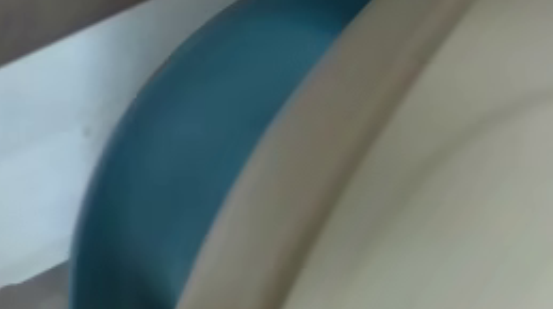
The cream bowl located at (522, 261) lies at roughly 12 cm from the camera.
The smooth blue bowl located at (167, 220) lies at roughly 19 cm from the camera.
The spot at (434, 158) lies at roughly 11 cm from the camera.
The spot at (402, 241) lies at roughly 11 cm from the camera.
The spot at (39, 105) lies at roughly 23 cm from the camera.
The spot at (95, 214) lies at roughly 19 cm from the camera.
